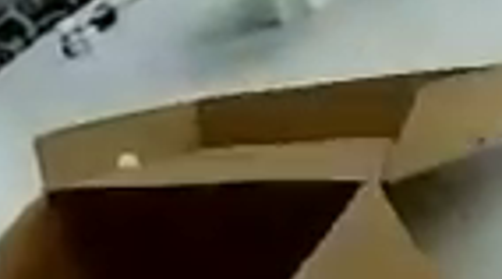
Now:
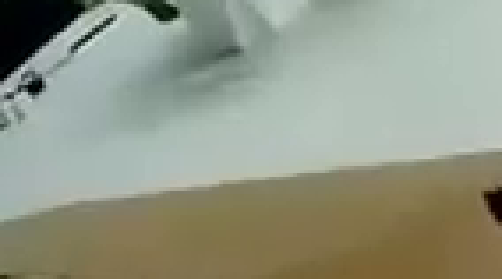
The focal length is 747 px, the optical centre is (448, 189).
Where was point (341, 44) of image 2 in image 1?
[360, 34]
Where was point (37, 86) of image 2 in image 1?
[107, 21]
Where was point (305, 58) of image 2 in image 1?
[329, 42]
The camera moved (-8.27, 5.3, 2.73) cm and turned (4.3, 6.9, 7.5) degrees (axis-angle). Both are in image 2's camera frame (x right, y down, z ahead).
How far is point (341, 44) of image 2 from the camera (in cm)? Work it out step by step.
Match in image 1: (360, 34)
Lens distortion: small
Without the rotation = (360, 34) rotated by (-4.3, -6.9, -7.5) degrees = (253, 108)
Disparity in x = 253 - 341 = -88 px
Pixels from centre = 253 - 448 = -195 px
Depth = (focal length * move right - pixels from centre * move ahead) / disparity = (747 * (-8.27) - (-195) * 2.73) / (-88) = (-6177.69 - (-532.35)) / (-88) = -5645.34 / (-88) = 64.2 cm
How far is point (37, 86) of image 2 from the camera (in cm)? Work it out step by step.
Match in image 1: (107, 21)
Lens distortion: too large to triangulate
Estimated depth: about 122.4 cm
